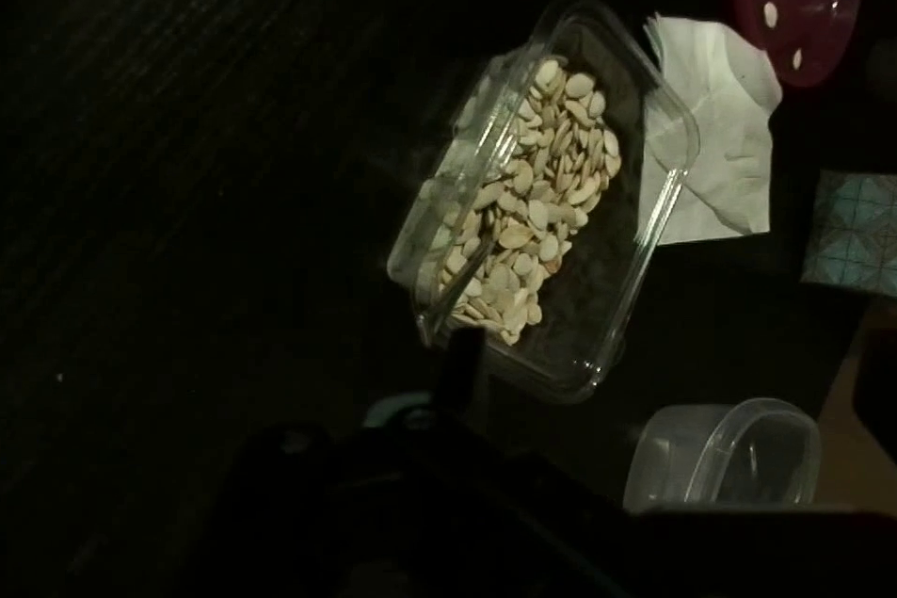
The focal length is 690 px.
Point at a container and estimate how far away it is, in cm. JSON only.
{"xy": [724, 456], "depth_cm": 44.7}
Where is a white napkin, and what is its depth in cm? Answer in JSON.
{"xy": [719, 74], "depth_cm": 50.4}
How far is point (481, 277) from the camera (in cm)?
36.4
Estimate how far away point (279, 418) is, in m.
0.319
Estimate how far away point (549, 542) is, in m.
0.081
